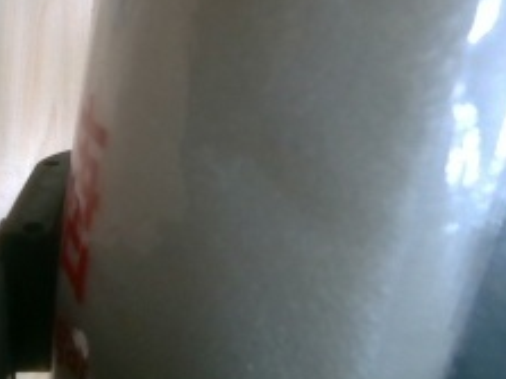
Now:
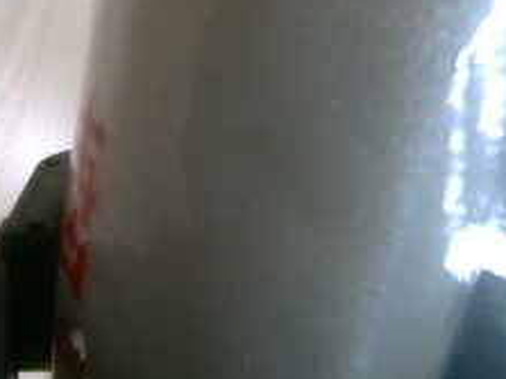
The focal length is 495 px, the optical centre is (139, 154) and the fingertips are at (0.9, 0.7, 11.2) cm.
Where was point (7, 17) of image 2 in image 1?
[26, 70]
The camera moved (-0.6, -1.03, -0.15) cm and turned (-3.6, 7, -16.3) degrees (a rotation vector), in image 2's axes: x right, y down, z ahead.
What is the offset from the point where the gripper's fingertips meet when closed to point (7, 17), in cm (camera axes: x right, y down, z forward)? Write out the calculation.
Same point in image 1: (26, 70)
Lens distortion: small
Corrected for the turn = (26, 70) rotated by (3.6, -7, 16.3) degrees = (-7, -4)
Shift in y = -4 - 17 = -21 px
Pixels from centre = -4 - 154 = -158 px
Depth = (focal length * move down - pixels from centre * move ahead) / shift = (495 * (-1.03) - (-158) * (-0.15)) / (-21) = (-509.85 - 23.7) / (-21) = -533.55 / (-21) = 25.4 cm
Right of the camera = (x - centre x) * depth / focal length = (7 - 139) * 25.4 / 495 = -6.8 cm
Down from the camera = (y - centre y) * depth / focal length = (17 - 154) * 25.4 / 495 = -7.0 cm
From the fingertips = (right, down, depth) - fingertips = (-6.8, -7.0, 25.4) - (0.9, 0.7, 11.2) = (-7.7, -7.7, 14.2) cm
Would closing now pinch that exact spot? no
